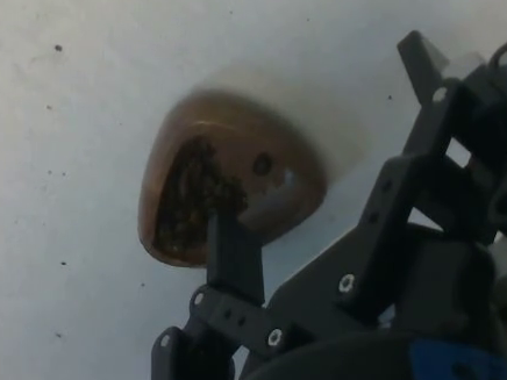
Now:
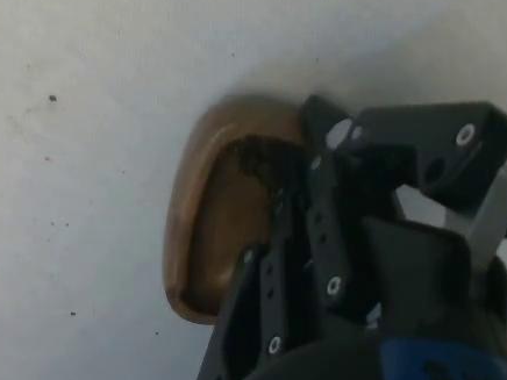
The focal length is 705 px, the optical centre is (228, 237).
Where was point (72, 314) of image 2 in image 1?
[63, 264]
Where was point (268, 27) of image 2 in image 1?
out of view
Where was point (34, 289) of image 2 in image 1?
[27, 238]
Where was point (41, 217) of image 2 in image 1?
[38, 166]
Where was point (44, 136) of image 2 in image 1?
[47, 85]
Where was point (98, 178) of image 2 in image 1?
[96, 128]
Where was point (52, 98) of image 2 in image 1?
[58, 48]
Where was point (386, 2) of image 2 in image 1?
out of view
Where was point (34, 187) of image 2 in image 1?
[34, 135]
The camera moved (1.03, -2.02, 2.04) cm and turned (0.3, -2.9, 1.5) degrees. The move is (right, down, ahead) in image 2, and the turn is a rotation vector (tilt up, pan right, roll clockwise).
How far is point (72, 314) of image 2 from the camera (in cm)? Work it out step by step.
Match in image 1: (63, 264)
Lens distortion: small
Without the rotation = (63, 264) rotated by (-0.3, 2.9, -1.5) degrees = (101, 271)
Shift in y = 271 - 314 = -43 px
Pixels from centre = 271 - 237 = 34 px
Depth = (focal length * move down - pixels from centre * move ahead) / shift = (705 * (-2.02) - 34 * 2.04) / (-43) = (-1424.1 - 69.36) / (-43) = -1493.46 / (-43) = 34.7 cm
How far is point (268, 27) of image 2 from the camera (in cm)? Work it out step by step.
Match in image 1: out of view, so can't triangulate
Estimated depth: about 24.4 cm
